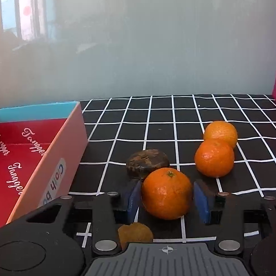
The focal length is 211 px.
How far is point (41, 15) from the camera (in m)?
0.34
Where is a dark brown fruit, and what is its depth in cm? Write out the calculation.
Pixel: (148, 163)
Opposite edges: (127, 173), (164, 153)
Apparent span = √((164 - 127)² + (173 - 153)²) = 42 px
Actual span ≈ 4.0 cm
Distance from the camera = focal length · actual span / apparent span = 211 · 4.0 / 42 = 20.1 cm
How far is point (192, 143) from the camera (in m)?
0.27
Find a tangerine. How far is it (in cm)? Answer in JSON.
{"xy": [167, 194], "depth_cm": 14.0}
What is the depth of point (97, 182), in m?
0.20
